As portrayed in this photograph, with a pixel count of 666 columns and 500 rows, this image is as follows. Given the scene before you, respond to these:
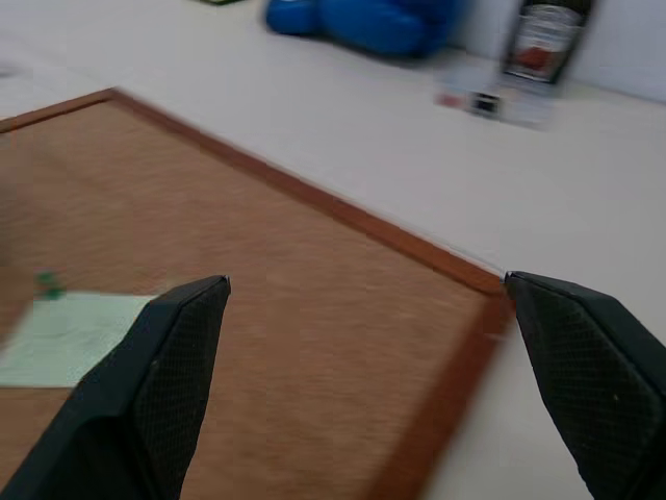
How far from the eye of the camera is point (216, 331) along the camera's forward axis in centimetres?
9.4

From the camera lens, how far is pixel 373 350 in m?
0.189

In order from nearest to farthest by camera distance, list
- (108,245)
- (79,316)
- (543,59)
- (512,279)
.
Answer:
(512,279)
(79,316)
(108,245)
(543,59)

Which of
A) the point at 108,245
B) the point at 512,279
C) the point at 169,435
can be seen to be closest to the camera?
the point at 169,435

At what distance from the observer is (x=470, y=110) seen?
41.1cm

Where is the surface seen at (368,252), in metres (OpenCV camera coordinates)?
(0.024, 0.001, 0.240)

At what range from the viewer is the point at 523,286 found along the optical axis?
0.315 ft

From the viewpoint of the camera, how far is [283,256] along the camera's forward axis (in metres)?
0.232

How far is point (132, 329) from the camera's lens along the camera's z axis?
70 mm

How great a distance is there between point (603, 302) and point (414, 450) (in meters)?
0.106

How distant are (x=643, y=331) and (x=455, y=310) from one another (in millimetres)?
145

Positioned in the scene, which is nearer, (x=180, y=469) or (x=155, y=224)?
(x=180, y=469)

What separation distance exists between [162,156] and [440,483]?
0.276 metres

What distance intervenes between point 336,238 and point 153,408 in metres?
0.192

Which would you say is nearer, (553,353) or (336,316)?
(553,353)

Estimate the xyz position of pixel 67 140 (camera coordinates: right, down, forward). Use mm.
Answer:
(-203, -86, 315)

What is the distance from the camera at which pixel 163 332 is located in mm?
68

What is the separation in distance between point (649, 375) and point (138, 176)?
0.295m

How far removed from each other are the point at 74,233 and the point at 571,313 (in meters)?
0.251

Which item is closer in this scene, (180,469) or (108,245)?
(180,469)

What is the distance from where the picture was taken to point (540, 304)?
0.088 metres

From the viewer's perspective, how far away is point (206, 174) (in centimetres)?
29.1

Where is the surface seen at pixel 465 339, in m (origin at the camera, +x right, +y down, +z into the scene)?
(0.067, 0.043, 0.197)
